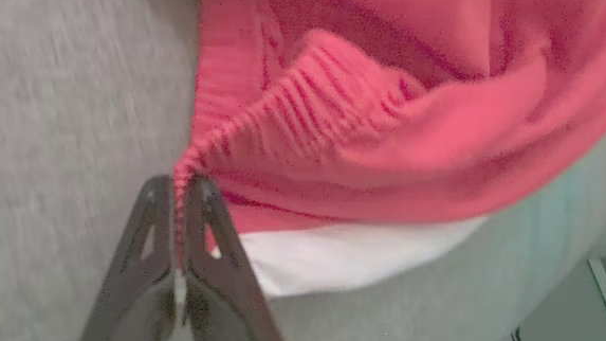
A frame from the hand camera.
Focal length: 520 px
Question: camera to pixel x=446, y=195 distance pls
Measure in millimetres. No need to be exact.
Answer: 156 millimeters

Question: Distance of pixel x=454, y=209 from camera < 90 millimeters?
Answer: no

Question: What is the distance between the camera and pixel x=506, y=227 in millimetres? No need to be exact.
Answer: 263 millimeters

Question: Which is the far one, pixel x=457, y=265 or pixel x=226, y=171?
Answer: pixel x=457, y=265

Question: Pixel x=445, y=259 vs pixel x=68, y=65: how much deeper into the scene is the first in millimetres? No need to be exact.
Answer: 112 millimeters

